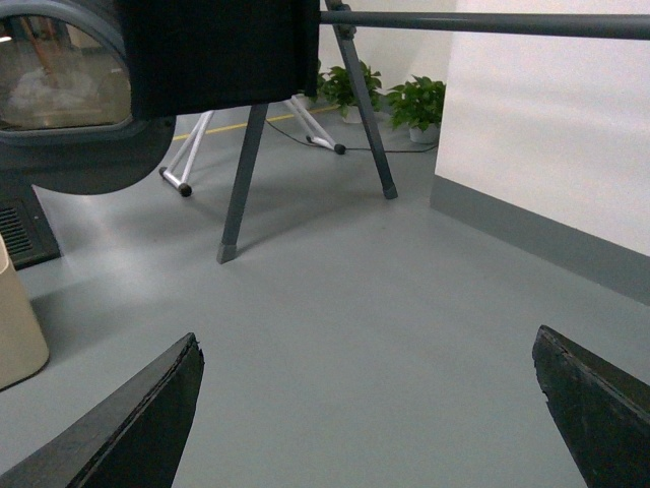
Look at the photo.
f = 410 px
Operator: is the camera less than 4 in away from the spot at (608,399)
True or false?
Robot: True.
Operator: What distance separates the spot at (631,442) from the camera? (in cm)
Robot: Approx. 7.1 cm.
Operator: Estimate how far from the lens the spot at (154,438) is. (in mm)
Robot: Approx. 78 mm.
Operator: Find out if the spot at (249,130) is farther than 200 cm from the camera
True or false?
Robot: False.
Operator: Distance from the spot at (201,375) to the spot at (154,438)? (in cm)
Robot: Approx. 2.4 cm.
